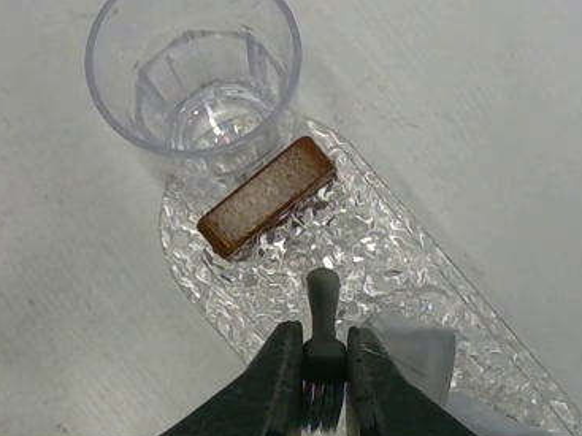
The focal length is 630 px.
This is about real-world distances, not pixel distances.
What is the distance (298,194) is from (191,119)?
11.0 centimetres

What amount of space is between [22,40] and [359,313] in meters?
0.228

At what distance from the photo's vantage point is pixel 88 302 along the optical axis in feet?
1.078

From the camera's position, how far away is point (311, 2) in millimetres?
348

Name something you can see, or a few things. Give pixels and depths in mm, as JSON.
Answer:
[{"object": "tray", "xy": [390, 241], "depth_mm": 331}, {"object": "brown block", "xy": [267, 195], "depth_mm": 252}, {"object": "toothbrush", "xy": [324, 298], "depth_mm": 138}]

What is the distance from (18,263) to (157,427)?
111 mm

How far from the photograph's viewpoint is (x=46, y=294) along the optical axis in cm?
32.9

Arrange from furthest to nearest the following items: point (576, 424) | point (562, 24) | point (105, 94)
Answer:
1. point (562, 24)
2. point (576, 424)
3. point (105, 94)

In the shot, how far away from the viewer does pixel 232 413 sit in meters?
0.089

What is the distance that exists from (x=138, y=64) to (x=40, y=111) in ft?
0.286

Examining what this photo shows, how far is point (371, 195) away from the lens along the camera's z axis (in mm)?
334

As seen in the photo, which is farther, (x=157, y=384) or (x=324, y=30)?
(x=324, y=30)

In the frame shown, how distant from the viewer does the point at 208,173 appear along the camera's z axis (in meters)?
0.323

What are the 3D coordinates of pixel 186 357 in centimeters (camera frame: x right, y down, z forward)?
(-5.4, 7.3, 32.5)

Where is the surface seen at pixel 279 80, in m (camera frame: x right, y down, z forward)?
(-0.005, -0.071, 0.332)

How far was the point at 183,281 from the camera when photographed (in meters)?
0.329

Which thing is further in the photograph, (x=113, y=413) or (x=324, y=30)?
(x=324, y=30)

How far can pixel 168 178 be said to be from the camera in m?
0.336
